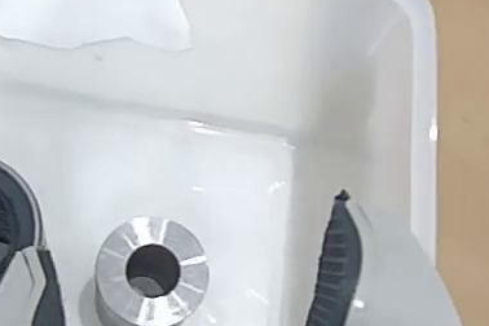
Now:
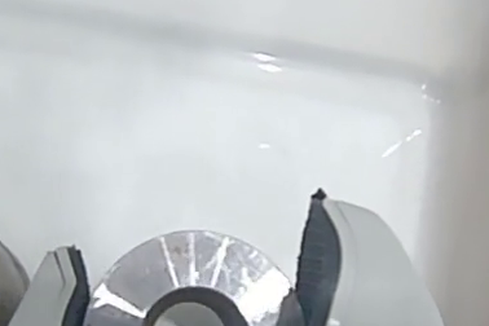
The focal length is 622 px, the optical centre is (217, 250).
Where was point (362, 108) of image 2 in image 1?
[250, 152]
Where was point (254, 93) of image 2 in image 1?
[183, 143]
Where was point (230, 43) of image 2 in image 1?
[168, 113]
